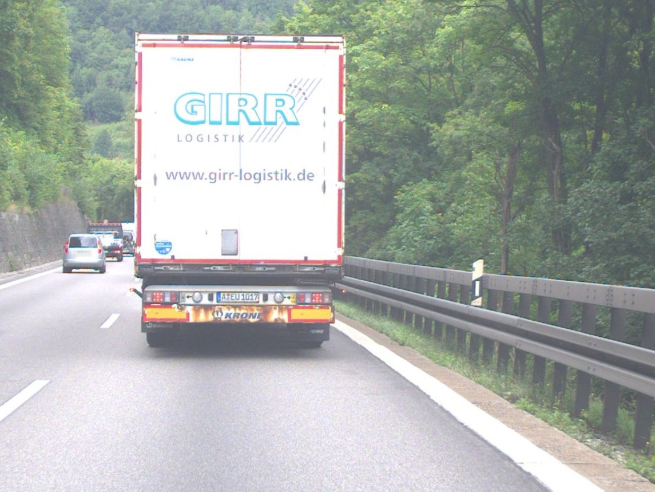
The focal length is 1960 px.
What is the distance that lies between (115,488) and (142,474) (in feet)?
2.45

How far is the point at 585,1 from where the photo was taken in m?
41.7

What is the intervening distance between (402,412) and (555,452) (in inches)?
130

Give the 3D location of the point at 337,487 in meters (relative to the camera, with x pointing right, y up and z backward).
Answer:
(0.06, -1.44, -11.78)

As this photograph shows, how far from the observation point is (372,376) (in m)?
21.0

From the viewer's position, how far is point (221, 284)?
26684 millimetres

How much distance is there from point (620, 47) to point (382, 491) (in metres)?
34.0

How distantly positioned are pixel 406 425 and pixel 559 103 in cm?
2879

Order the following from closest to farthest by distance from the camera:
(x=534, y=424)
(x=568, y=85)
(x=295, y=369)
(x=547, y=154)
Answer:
1. (x=534, y=424)
2. (x=295, y=369)
3. (x=568, y=85)
4. (x=547, y=154)

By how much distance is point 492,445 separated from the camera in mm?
14162

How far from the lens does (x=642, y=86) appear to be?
49001 mm

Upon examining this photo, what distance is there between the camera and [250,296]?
23371mm

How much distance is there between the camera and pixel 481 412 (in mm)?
16986

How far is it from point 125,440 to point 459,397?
505cm

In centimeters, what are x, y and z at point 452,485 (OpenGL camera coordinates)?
(76, -144, -1189)

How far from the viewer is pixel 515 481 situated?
12.2 meters

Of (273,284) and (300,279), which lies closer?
(300,279)

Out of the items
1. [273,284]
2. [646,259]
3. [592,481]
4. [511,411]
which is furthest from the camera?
[646,259]

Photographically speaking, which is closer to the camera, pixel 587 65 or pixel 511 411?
pixel 511 411

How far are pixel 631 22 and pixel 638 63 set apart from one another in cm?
450

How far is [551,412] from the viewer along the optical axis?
56.5ft

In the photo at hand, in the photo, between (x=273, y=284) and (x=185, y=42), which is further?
(x=273, y=284)

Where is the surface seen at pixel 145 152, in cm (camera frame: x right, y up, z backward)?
(-215, 109, -2302)
